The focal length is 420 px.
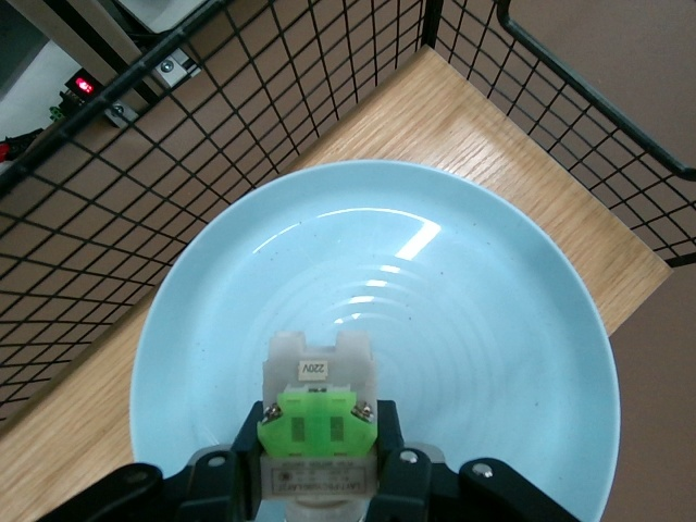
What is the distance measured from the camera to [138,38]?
392 millimetres

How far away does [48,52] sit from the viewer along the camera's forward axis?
0.405 m

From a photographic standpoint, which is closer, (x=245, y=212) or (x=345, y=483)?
(x=345, y=483)

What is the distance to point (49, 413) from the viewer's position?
0.185 m

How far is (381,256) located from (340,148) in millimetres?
55

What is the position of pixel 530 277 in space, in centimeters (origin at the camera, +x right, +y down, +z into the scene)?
(7.5, 0.5, 17.7)

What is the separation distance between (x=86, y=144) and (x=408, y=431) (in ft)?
1.227

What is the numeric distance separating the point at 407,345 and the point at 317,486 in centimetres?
7.0

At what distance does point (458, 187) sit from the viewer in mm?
179

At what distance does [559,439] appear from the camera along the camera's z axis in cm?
16.8

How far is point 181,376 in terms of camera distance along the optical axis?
17.7 cm

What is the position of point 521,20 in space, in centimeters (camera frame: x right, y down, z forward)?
(15.3, -22.1, 37.6)

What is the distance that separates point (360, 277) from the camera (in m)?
0.186

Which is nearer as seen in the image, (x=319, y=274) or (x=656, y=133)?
(x=319, y=274)

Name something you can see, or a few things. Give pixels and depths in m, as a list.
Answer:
- plate [489,326]: 0.180 m
- button [319,405]: 0.134 m

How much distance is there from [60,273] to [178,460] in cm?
28.4

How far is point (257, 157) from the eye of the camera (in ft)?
1.206
